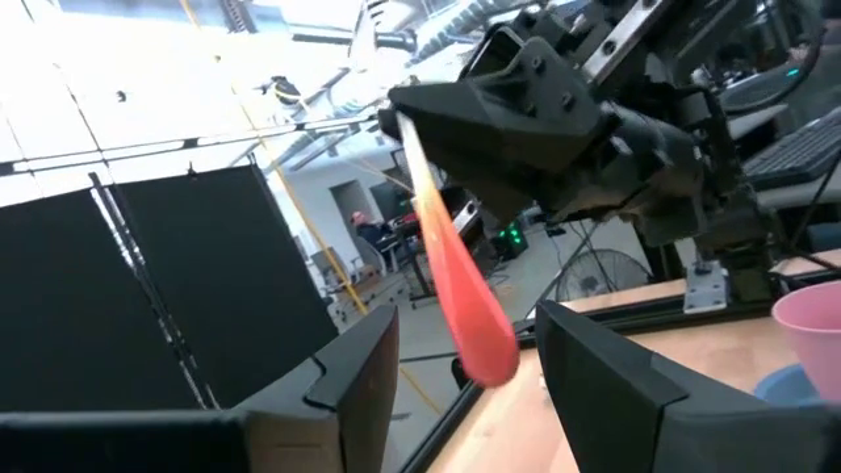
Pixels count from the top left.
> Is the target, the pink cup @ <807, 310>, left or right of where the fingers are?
right
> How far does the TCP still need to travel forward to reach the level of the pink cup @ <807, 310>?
roughly 8.5 inches
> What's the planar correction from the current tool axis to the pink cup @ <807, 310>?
12.2 inches to the right and 4.7 inches down
